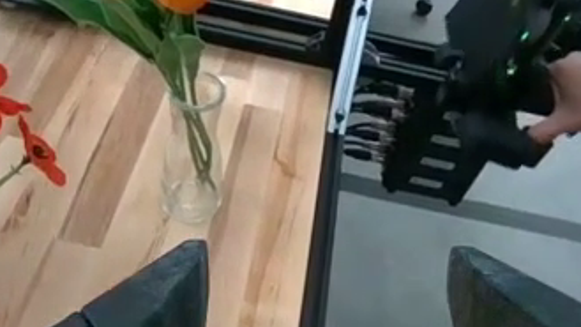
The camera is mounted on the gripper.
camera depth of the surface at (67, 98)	61cm
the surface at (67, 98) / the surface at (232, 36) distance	21cm
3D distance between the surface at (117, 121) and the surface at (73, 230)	14cm
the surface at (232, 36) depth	70cm
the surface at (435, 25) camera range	240cm
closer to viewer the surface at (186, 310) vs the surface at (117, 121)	the surface at (186, 310)
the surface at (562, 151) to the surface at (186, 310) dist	218cm
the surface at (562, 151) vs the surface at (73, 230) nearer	the surface at (73, 230)
